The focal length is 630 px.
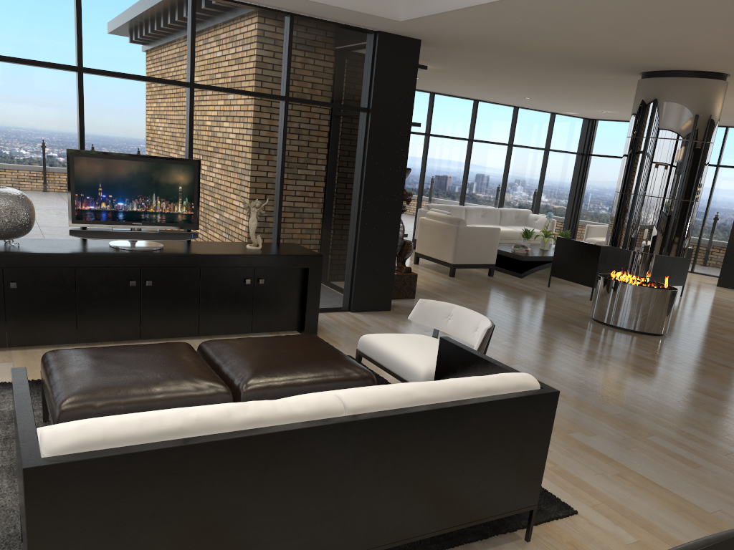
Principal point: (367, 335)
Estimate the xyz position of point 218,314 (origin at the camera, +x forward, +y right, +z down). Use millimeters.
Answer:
(5306, -1247, -175)

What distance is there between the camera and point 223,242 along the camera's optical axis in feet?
18.5

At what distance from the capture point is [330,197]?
6280mm

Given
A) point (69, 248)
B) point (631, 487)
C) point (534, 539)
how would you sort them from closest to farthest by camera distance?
point (534, 539), point (631, 487), point (69, 248)

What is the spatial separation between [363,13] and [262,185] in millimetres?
1714

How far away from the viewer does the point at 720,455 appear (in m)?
4.07

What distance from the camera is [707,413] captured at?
480 centimetres

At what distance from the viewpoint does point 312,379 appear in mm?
3430

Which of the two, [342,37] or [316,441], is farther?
[342,37]

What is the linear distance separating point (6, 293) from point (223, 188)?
6.72 ft

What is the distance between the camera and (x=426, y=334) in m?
6.17

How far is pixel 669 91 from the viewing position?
6.44 meters

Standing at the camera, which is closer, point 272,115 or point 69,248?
point 69,248

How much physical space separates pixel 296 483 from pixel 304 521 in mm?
164

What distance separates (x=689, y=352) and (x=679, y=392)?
4.94 feet

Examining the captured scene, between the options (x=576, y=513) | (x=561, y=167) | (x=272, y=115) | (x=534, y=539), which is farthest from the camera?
(x=561, y=167)

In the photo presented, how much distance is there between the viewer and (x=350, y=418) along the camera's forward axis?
2.22 meters

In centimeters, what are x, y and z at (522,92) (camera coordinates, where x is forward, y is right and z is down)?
(960, 237, -370)

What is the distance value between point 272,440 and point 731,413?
419 cm

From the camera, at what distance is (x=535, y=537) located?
2959 millimetres

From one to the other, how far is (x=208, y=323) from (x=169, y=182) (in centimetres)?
117

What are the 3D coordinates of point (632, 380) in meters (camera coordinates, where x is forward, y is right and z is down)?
(5.40, 2.27, 0.38)
